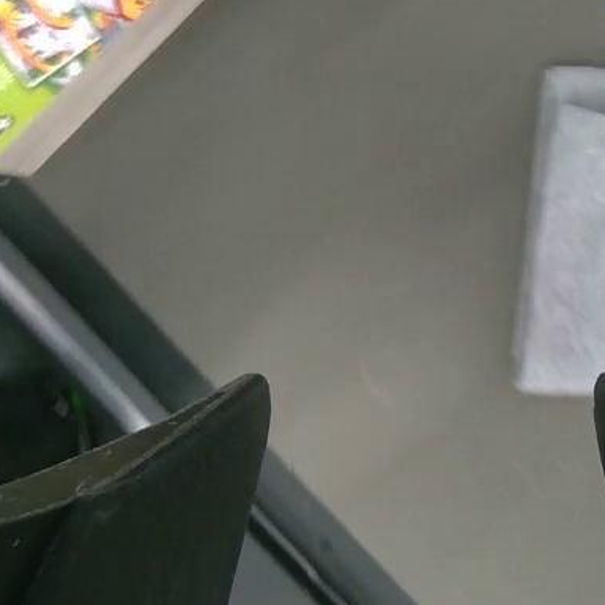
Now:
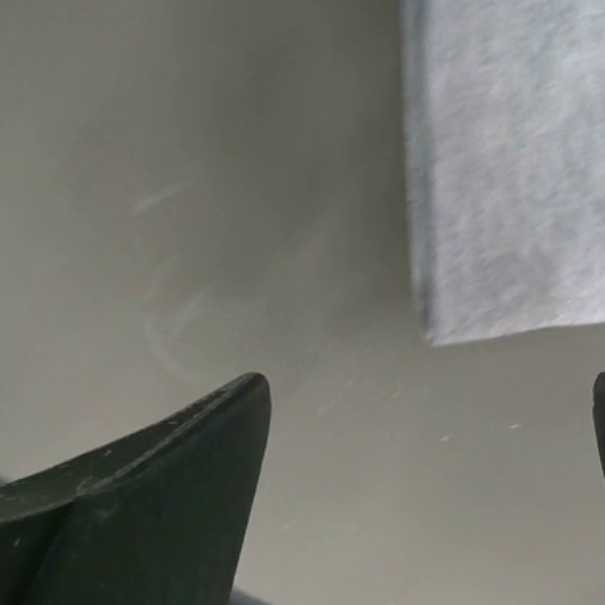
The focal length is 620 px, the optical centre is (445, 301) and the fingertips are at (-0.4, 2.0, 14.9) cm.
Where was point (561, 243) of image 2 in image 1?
[598, 344]
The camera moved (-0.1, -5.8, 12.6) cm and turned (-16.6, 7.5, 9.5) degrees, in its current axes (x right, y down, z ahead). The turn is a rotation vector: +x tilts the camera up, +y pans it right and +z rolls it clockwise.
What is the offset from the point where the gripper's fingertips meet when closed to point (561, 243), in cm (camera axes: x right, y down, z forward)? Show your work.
Match in image 1: (598, 344)
Lens distortion: small
Without the rotation = (598, 344) rotated by (16.6, -7.5, -9.5) degrees = (507, 144)
Shift in y = 144 - 243 = -99 px
Pixels from centre = 144 - 301 = -157 px
Depth = (focal length * move down - pixels from centre * move ahead) / shift = (620 * (-5.8) - (-157) * 12.6) / (-99) = (-3596 - (-1978.2)) / (-99) = -1617.8 / (-99) = 16.3 cm
Right of the camera = (x - centre x) * depth / focal length = (561 - 445) * 16.3 / 620 = 3.0 cm
Down from the camera = (y - centre y) * depth / focal length = (243 - 301) * 16.3 / 620 = -1.5 cm
From the fingertips = (right, down, depth) - fingertips = (3.0, -1.5, 16.3) - (-0.4, 2.0, 14.9) = (3.4, -3.5, 1.4) cm
Between the fingers? no
